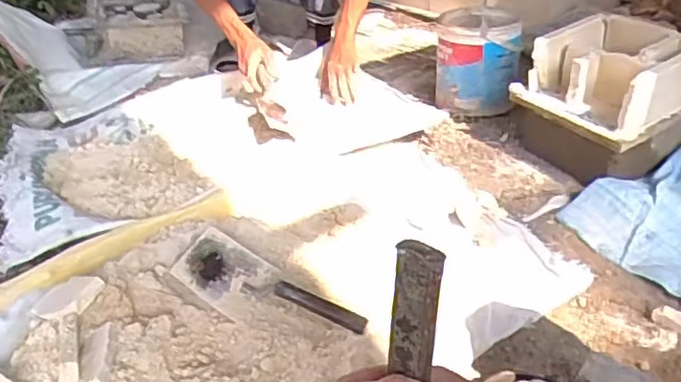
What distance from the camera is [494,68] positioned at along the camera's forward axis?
128.5 cm

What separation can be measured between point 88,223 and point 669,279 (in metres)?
0.893

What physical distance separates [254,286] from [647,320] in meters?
0.539

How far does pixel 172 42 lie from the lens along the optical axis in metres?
1.604

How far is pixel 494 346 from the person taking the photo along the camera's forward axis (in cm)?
81.5

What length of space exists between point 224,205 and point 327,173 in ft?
0.762

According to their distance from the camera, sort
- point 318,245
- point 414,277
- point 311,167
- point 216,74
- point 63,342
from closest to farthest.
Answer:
point 414,277 → point 63,342 → point 318,245 → point 311,167 → point 216,74

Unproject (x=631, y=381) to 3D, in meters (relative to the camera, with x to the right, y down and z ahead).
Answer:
(0.330, 0.216, 0.712)

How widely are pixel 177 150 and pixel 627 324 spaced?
83.9cm

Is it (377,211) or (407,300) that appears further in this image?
(377,211)

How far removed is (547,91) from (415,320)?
3.150 feet

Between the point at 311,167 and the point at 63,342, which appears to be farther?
the point at 311,167

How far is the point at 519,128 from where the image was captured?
1254 millimetres

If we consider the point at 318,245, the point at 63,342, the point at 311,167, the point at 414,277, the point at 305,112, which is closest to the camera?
the point at 414,277

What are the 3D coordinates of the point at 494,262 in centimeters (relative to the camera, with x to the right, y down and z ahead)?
(23.4, 10.8, 95.7)

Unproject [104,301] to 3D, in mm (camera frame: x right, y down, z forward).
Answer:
(-308, 144, 821)

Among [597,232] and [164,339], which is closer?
[164,339]

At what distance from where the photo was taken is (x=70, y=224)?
1.024 metres

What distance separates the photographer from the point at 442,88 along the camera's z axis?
4.449ft

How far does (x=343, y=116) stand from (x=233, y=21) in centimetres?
30.6

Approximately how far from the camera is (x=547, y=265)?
936 millimetres

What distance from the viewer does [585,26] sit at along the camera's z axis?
1.140 m

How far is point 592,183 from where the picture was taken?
1038mm
